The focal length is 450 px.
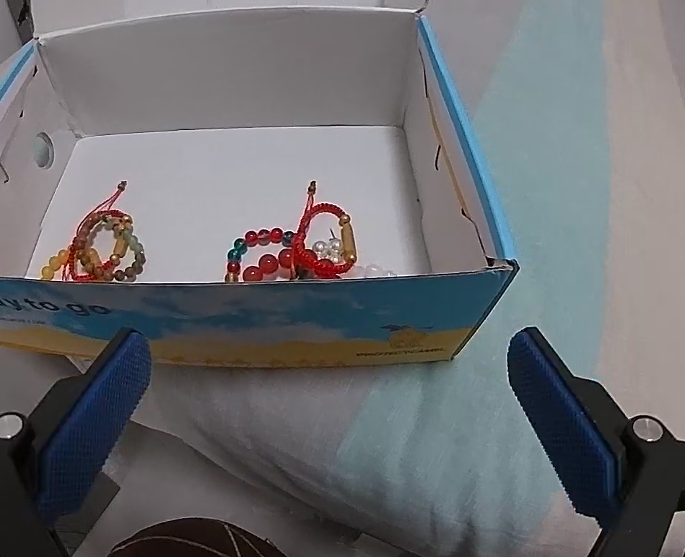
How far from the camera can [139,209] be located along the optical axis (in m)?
0.325

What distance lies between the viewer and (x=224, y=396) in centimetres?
26.7

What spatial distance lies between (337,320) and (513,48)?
1.575 feet

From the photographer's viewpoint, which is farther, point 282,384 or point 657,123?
point 657,123

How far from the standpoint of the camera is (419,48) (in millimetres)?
296

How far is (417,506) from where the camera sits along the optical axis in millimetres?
245

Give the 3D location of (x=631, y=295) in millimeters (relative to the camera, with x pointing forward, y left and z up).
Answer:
(297, -227, -21)

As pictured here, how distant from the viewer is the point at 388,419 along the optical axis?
26.0 centimetres

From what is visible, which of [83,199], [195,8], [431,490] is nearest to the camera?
[431,490]

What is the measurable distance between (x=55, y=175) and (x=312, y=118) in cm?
24.1

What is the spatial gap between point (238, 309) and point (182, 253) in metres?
0.137

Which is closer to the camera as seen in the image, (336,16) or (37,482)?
(37,482)

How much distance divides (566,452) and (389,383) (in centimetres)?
19.5

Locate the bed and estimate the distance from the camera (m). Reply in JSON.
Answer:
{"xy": [647, 209], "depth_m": 0.341}

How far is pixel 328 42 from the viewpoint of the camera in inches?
12.10

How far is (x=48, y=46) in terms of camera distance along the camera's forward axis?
27.3 cm

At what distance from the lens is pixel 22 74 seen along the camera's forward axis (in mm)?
256

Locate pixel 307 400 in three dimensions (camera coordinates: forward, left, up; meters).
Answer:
(0.266, 0.021, -0.075)
